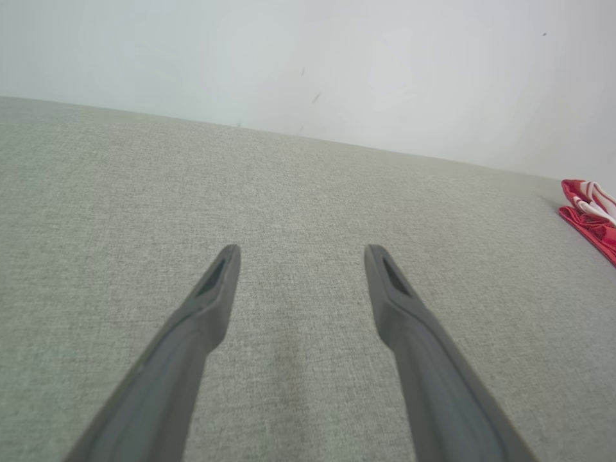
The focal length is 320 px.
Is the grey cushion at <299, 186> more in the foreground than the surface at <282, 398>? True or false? false
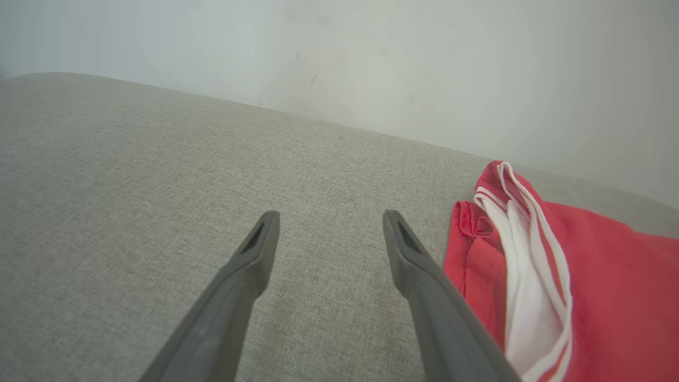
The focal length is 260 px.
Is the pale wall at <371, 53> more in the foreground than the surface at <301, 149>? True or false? false
